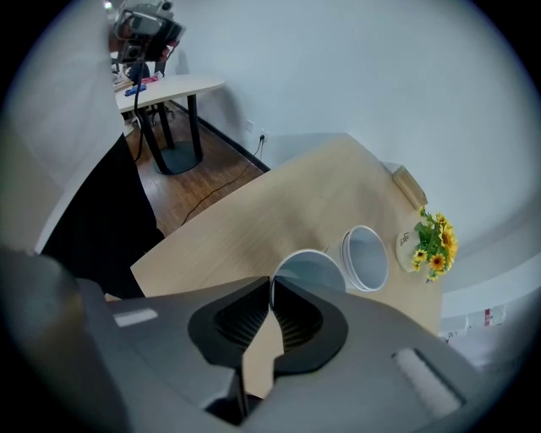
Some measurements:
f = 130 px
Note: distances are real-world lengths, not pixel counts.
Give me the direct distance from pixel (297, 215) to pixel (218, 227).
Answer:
around 14.0 cm
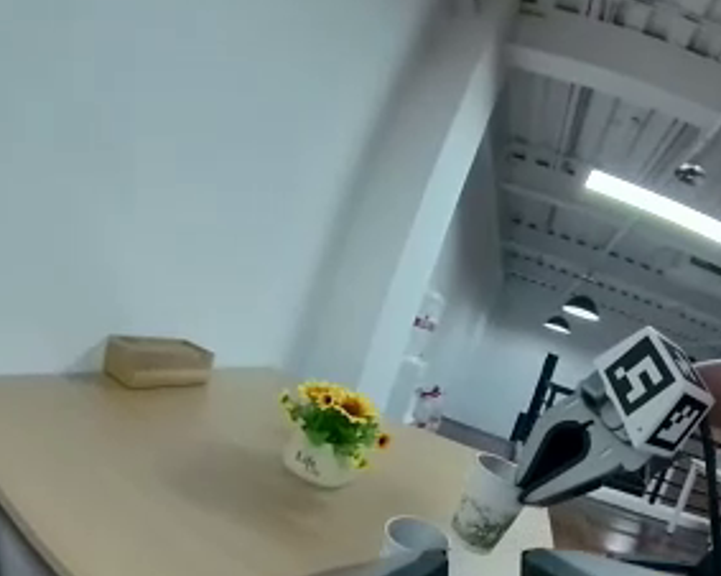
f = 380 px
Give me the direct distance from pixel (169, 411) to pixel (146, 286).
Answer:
around 30.7 cm
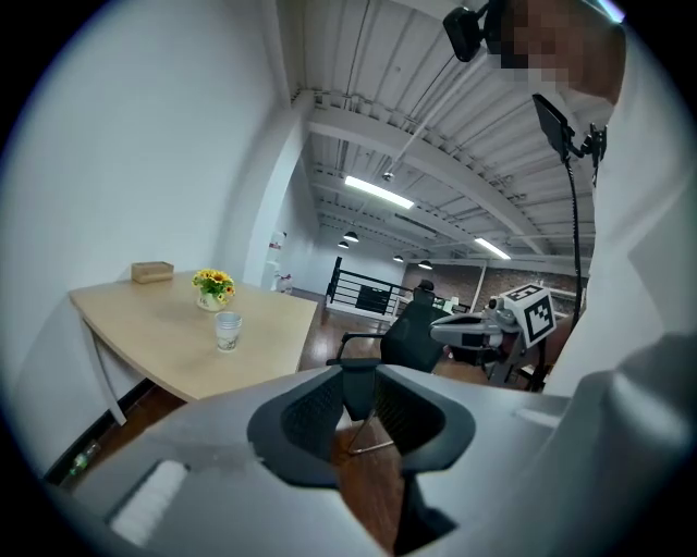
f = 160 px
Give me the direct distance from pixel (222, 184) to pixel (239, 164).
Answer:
around 24.3 cm
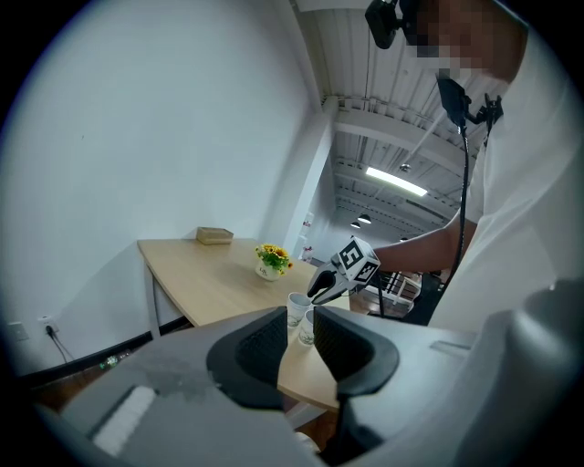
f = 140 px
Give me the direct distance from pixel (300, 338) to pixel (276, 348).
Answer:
around 33.4 cm
